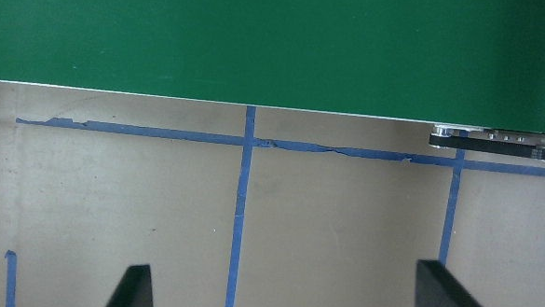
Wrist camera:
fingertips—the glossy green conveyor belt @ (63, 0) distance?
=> 324 mm
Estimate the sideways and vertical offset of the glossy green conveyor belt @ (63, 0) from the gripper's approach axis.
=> left 176 mm, then up 138 mm
